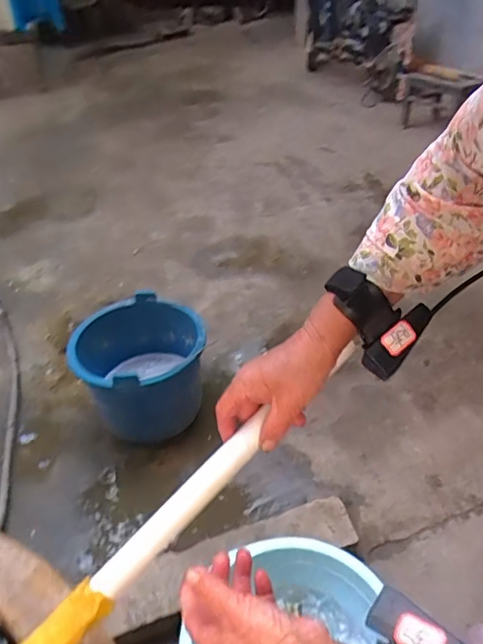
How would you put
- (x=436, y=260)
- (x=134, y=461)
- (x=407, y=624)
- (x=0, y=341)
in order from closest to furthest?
(x=407, y=624)
(x=436, y=260)
(x=134, y=461)
(x=0, y=341)

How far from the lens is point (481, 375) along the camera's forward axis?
1.49 m

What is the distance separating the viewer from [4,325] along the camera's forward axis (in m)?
1.84

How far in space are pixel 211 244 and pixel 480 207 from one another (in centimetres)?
195.7

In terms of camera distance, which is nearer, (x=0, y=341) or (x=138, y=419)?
(x=138, y=419)

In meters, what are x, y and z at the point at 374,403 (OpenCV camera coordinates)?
(0.380, 0.232, 1.409)

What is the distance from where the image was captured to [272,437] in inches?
16.91

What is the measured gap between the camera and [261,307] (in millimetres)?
1812

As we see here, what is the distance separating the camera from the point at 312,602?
96.7 centimetres

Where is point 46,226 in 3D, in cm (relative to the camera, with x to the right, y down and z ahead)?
(-97.2, -47.6, 252.7)

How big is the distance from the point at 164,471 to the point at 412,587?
65.4cm

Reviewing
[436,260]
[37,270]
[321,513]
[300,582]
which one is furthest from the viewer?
[37,270]

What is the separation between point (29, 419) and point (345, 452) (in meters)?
0.89

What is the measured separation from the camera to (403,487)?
1.21 meters

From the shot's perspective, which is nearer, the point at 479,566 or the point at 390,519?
the point at 479,566

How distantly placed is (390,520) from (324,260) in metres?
1.25

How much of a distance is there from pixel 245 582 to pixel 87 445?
108.2 cm

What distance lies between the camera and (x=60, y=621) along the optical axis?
0.40m

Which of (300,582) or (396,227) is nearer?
(396,227)

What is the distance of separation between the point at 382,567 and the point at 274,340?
0.85 metres

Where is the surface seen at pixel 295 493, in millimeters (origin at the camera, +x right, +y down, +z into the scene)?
(131, 419, 1208)

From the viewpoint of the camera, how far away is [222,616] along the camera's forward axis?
34.8 centimetres

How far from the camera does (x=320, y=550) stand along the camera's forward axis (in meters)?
0.97
